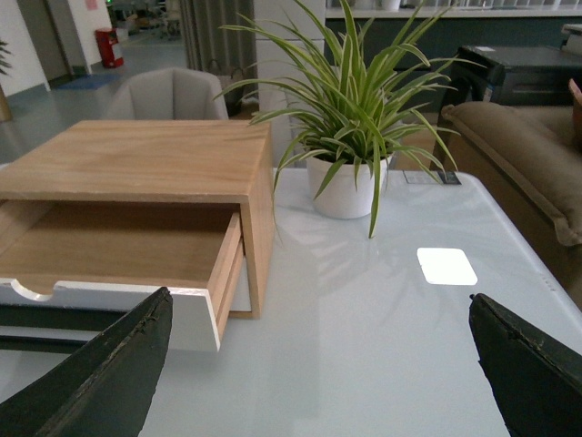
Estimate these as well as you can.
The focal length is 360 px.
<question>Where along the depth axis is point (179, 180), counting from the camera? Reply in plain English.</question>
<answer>447 millimeters.</answer>
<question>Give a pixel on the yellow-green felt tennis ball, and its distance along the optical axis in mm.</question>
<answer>I can't spot any yellow-green felt tennis ball.</answer>
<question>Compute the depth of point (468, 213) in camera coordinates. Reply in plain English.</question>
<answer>It's 793 millimeters away.</answer>
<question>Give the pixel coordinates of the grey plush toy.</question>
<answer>I'd need a view that shows the grey plush toy, and this one doesn't.</answer>
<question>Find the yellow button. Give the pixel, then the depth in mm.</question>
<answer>I don't see the yellow button anywhere in the frame.</answer>
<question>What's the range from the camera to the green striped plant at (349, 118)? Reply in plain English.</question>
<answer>Somewhere near 652 millimeters.</answer>
